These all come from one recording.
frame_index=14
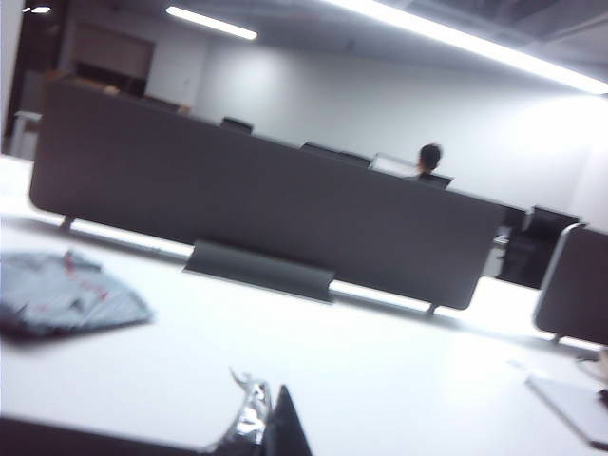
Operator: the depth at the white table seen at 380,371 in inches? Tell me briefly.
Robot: Looks like 31.7 in.
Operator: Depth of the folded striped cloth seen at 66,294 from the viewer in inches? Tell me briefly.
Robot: Roughly 27.2 in from the viewpoint.
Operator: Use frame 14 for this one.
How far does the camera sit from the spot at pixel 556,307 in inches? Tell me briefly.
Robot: Depth: 51.1 in.
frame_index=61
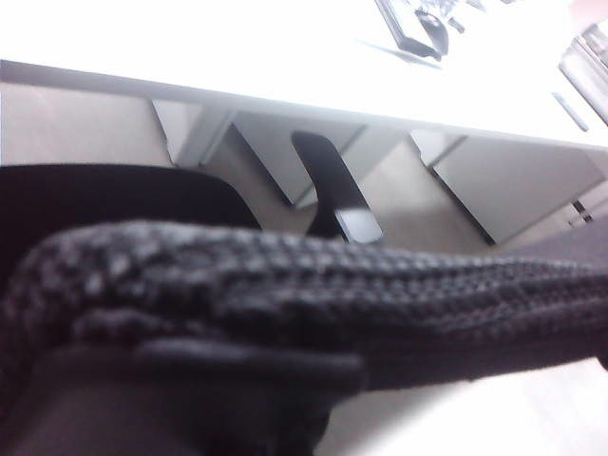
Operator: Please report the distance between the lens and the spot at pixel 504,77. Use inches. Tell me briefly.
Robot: The spot at pixel 504,77 sits about 45.4 in away.
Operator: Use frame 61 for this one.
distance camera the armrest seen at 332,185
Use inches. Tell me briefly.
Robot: Around 25.9 in.
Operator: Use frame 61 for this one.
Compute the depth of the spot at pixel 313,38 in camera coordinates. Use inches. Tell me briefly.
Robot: 25.2 in, roughly.
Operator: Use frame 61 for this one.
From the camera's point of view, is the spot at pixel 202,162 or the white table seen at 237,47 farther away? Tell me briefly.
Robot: The spot at pixel 202,162, it's more distant.
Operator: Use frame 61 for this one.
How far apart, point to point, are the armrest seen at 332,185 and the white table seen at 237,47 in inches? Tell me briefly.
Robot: roughly 9.4 in
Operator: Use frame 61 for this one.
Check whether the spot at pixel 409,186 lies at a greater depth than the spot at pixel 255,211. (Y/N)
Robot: Y
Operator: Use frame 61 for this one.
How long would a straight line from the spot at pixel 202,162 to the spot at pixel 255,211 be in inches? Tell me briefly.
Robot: About 9.6 in.
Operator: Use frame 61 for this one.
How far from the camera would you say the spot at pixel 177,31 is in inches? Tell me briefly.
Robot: It's 18.3 in away.
